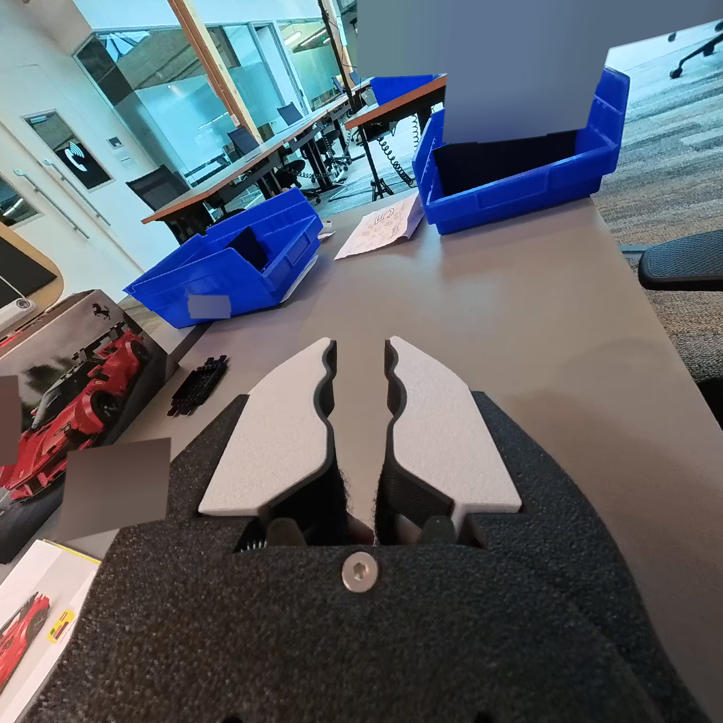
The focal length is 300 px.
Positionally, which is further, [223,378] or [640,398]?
[223,378]

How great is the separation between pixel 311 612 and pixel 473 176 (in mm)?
574

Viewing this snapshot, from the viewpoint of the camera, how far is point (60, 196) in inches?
145.39

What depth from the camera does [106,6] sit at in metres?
3.72

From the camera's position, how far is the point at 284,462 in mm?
73

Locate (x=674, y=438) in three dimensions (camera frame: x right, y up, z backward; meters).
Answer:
(0.169, -0.041, -0.164)

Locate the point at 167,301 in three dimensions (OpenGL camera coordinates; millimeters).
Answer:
(-328, 101, -512)

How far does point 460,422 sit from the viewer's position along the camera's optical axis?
0.274 feet

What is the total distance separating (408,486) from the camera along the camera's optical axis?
6.9 cm

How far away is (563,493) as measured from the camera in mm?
65

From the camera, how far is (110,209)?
4.14 metres

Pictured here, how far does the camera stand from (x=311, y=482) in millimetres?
68

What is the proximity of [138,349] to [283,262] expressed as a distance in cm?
22.9

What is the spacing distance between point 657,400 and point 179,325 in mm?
653

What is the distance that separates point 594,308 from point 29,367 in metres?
0.53

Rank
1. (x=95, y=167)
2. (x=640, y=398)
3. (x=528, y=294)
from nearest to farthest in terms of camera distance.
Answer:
(x=640, y=398) < (x=528, y=294) < (x=95, y=167)

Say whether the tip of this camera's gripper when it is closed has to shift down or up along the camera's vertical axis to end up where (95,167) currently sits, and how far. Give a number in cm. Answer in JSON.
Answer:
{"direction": "up", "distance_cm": 256.4}

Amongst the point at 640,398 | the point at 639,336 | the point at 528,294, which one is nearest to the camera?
the point at 640,398

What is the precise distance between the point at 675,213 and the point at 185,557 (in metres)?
1.96

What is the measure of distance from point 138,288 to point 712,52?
13.713ft

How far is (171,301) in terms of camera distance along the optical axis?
0.51m

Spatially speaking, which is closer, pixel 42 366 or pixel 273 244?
pixel 42 366

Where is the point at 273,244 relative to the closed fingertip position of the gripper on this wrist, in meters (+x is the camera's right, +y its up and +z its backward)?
(-0.174, 0.224, -0.458)

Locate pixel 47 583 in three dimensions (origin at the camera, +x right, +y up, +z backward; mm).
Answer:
(-261, -185, -252)

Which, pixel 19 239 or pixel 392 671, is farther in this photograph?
pixel 19 239

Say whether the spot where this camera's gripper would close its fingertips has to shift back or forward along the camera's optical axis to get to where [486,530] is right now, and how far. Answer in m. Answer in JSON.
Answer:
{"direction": "back", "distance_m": 0.085}

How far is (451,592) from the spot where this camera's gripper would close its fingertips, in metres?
0.11
